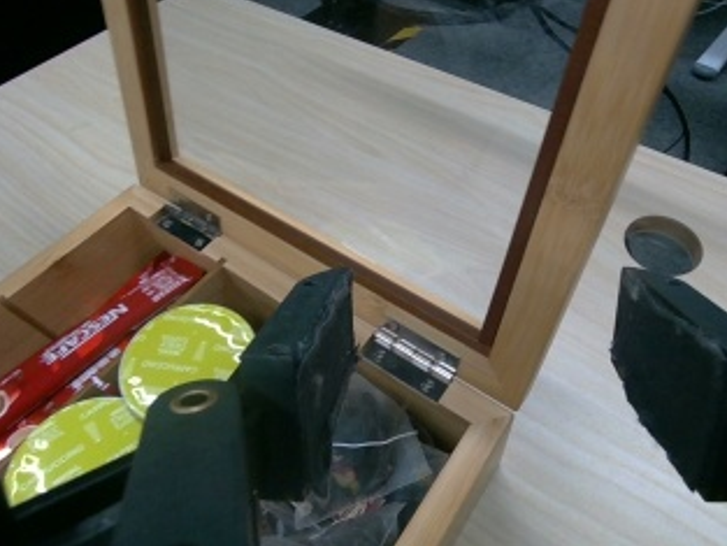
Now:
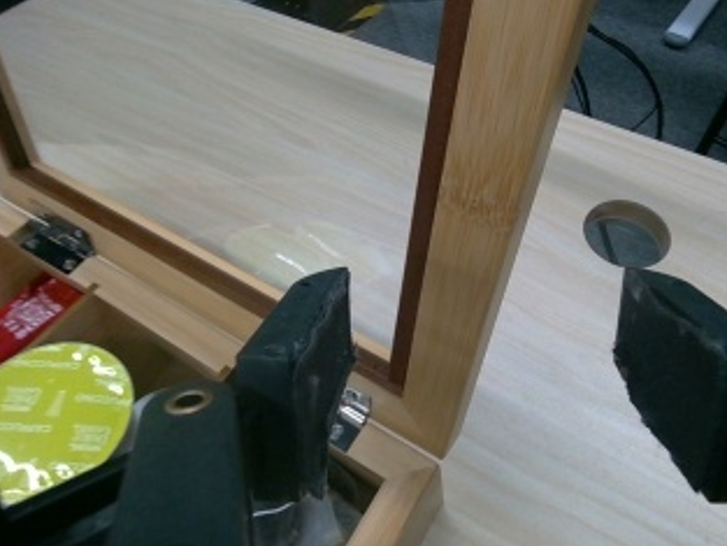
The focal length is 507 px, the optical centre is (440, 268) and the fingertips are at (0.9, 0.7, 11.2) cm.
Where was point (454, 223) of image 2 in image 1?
[556, 211]
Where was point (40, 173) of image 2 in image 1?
[179, 165]
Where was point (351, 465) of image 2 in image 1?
[437, 416]
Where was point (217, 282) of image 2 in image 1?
[333, 259]
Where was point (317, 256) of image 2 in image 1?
[386, 251]
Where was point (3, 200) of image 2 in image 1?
[143, 188]
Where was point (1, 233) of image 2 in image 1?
[143, 214]
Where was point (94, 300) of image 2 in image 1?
[222, 272]
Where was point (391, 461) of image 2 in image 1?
[475, 409]
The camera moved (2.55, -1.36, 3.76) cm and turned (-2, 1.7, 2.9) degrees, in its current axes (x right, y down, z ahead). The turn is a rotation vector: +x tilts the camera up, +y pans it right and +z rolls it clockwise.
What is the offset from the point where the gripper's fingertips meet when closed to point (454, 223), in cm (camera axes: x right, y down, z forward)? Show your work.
Match in image 1: (556, 211)
Lens distortion: small
Without the rotation = (556, 211) rotated by (2, -1.7, -2.9) degrees = (537, 188)
Shift in x = 537 - 454 = 83 px
Pixels from centre = 537 - 440 = 97 px
Depth = (focal length · move right - pixels from centre · move ahead) / shift = (507 · 2.55 - 97 · 3.76) / 83 = (1292.85 - 364.72) / 83 = 928.13 / 83 = 11.2 cm
Right of the camera = (x - centre x) · depth / focal length = (454 - 440) · 11.2 / 507 = 0.3 cm
Down from the camera = (y - centre y) · depth / focal length = (223 - 268) · 11.2 / 507 = -1.0 cm
From the fingertips = (right, down, depth) - fingertips = (0.3, -1.0, 11.2) - (0.9, 0.7, 11.2) = (-0.6, -1.7, 0.0) cm
If I closed now, would that point be between the fingertips? maybe
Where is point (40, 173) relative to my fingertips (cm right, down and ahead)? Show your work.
Match in image 1: (179, 165)
Lens distortion: small
Without the rotation = (179, 165) rotated by (2, -1.7, -2.9) degrees = (152, 159)
Shift in x = 152 - 40 = 112 px
Pixels from centre = 152 - 440 = -288 px
Depth = (focal length · move right - pixels from centre · move ahead) / shift = (507 · 2.55 - (-288) · 3.76) / 112 = (1292.85 - (-1082.88)) / 112 = 2375.73 / 112 = 21.2 cm
Right of the camera ≈ -16.9 cm
Down from the camera ≈ -4.1 cm
From the fingertips = (right, down, depth) - fingertips = (-16.9, -4.1, 21.2) - (0.9, 0.7, 11.2) = (-17.8, -4.8, 10.0) cm
If I closed now, would that point be between the fingertips? no
